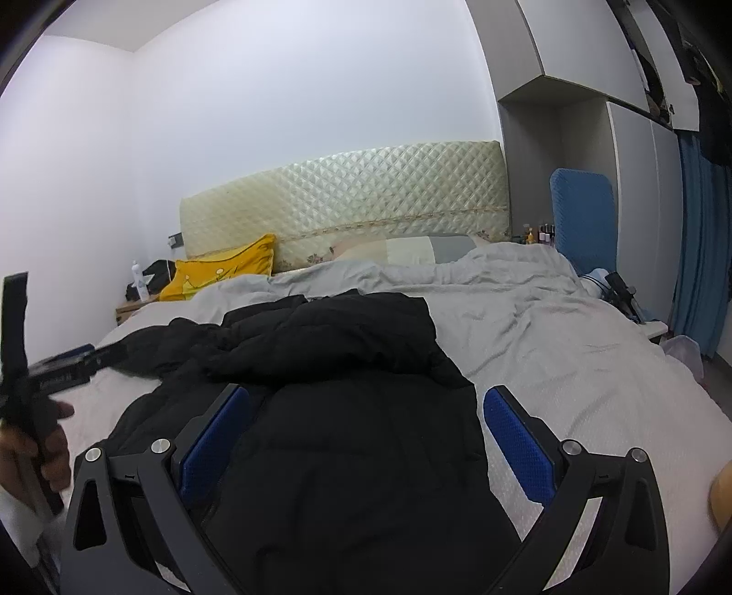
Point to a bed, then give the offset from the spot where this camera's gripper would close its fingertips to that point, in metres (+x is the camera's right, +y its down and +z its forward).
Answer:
(595, 366), offset (0.403, 0.070, 0.230)

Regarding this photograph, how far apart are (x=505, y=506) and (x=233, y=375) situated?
0.422 m

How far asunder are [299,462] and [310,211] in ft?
3.993

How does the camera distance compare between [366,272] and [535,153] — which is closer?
[366,272]

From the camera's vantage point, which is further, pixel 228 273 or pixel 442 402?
pixel 228 273

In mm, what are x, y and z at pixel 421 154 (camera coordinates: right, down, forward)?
(267, -694, 1149)

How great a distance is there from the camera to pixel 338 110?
1.163 metres

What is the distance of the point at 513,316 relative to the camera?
56.6 centimetres

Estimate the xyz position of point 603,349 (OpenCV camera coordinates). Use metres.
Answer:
(0.464, 0.085, 0.393)

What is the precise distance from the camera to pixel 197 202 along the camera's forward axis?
1.294 m

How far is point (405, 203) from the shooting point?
1234mm

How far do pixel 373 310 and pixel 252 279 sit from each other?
561 millimetres

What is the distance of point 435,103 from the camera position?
1.116m

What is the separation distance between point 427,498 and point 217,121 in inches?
71.12

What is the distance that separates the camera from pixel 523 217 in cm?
123.4

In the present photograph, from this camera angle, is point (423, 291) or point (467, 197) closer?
point (423, 291)

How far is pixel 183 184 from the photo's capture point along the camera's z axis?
1.336 meters

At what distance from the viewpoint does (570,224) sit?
2.678 ft
